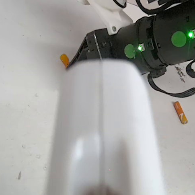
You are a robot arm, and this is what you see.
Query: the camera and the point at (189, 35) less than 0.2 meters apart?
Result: no
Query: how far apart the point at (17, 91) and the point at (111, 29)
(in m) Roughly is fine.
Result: about 0.14 meters
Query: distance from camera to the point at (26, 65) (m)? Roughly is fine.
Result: about 0.37 meters
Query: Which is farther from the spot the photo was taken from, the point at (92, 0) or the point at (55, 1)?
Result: the point at (55, 1)
